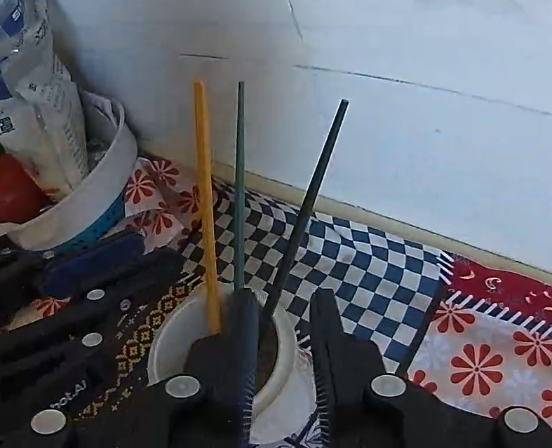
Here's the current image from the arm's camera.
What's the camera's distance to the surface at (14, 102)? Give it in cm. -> around 29.5 cm
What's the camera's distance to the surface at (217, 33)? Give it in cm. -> around 26.7 cm
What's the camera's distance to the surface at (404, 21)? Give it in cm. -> around 18.3 cm
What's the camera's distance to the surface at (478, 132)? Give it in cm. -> around 20.7 cm
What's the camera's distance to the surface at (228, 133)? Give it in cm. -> around 36.1 cm
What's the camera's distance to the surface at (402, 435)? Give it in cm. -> around 6.3 cm
